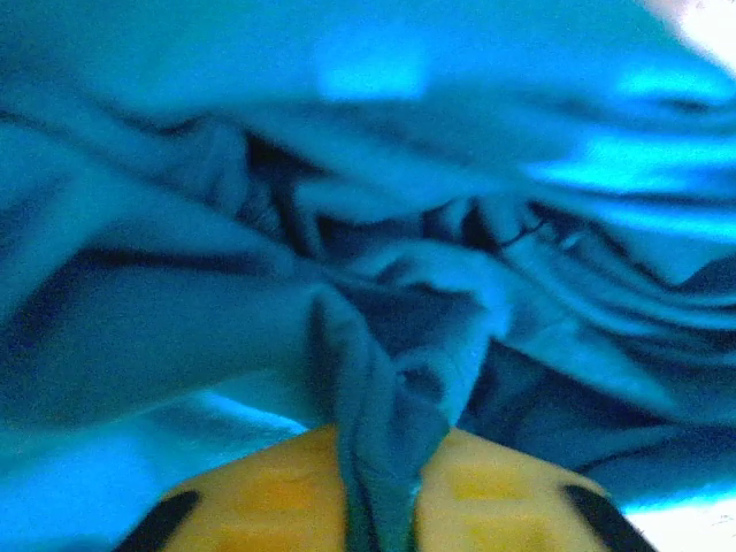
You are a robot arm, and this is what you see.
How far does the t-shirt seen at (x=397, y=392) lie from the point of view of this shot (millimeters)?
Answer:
82 mm
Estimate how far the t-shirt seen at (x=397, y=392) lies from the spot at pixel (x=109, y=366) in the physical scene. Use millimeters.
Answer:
58 mm
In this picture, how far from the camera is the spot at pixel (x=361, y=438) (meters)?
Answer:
0.070 m
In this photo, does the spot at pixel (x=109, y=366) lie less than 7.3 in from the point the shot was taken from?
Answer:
yes
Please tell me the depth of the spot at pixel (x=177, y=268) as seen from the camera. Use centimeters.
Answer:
9.3 cm
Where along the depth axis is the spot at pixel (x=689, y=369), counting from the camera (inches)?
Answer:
4.4 in
